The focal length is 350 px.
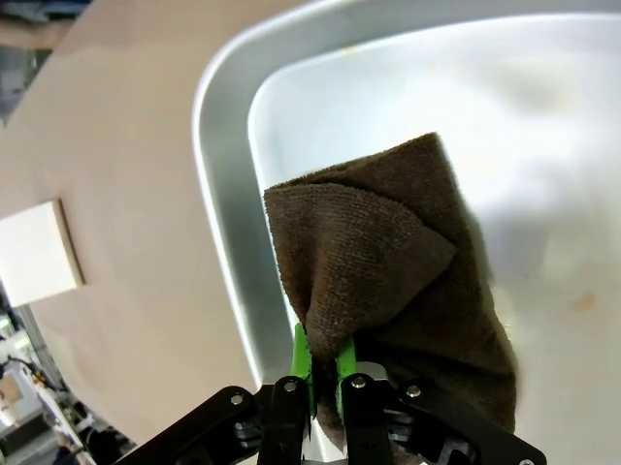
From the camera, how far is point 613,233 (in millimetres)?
104

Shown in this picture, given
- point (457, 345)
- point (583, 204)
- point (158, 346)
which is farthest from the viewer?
point (158, 346)

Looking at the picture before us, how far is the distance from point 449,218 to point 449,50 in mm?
67

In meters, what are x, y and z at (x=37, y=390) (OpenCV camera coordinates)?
(-1.823, 1.005, 1.689)

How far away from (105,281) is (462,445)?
0.356 m

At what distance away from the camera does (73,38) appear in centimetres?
24.5

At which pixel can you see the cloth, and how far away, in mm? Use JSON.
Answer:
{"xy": [388, 262], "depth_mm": 120}

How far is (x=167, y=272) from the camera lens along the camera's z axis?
0.254m

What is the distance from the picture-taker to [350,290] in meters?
0.118

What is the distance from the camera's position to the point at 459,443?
74mm

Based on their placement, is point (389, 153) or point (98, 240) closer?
point (389, 153)

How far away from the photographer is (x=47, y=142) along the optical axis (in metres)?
0.322

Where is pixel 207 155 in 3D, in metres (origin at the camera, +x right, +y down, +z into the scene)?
(-0.050, -0.041, 0.163)

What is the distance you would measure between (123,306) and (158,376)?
3.23 inches

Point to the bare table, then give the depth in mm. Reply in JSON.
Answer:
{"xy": [126, 184], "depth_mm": 250}

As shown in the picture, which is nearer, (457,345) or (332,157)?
(457,345)

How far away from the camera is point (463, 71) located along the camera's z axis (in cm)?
11.7

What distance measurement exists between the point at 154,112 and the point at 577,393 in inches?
11.74

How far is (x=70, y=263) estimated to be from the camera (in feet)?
1.111
